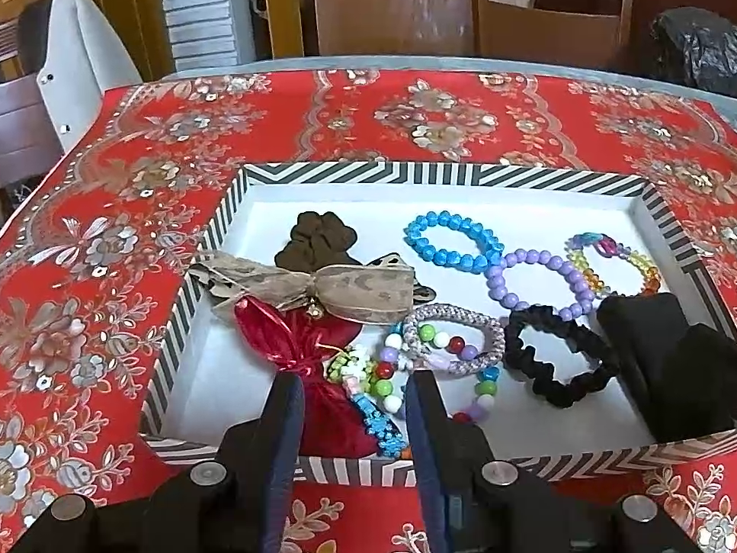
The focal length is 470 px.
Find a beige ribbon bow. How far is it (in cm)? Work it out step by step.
Position in the image: (357, 290)
Edges: (208, 284), (412, 299)
Apparent size = √((412 − 208)² + (299 − 284)²) = 205 px
Physical size ≈ 11.5 cm
Depth = focal length × physical size / apparent size = 470 × 11.5 / 205 = 26.4 cm
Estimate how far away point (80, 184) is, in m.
0.424
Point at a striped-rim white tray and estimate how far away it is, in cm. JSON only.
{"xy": [437, 176], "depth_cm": 34.5}
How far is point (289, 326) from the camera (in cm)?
24.4
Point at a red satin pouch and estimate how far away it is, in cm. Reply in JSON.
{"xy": [318, 355], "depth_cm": 23.9}
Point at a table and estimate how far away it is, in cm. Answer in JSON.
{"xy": [67, 332], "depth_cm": 28.3}
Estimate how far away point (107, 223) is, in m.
0.372
